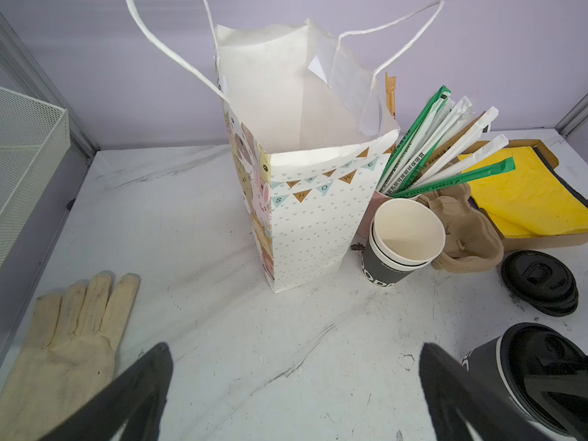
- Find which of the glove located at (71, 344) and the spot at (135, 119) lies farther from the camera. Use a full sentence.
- Out of the glove located at (71, 344) and the spot at (135, 119), the one further from the camera is the spot at (135, 119).
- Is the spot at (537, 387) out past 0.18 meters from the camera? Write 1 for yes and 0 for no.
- 1
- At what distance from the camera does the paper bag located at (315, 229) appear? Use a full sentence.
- The paper bag located at (315, 229) lies at roughly 0.277 meters from the camera.
